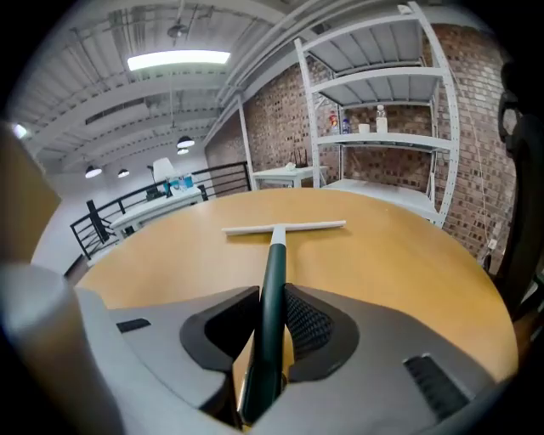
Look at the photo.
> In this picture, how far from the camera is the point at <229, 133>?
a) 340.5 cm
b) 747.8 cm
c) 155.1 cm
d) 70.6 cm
a) 340.5 cm
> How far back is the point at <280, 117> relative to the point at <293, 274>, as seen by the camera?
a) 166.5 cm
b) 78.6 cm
a) 166.5 cm
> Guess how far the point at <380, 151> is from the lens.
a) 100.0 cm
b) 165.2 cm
a) 100.0 cm
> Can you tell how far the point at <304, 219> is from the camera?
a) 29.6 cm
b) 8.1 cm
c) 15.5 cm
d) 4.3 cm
a) 29.6 cm
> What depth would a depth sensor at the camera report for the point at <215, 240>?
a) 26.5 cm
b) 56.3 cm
a) 26.5 cm
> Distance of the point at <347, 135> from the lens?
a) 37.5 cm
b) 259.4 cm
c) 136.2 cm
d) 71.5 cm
d) 71.5 cm
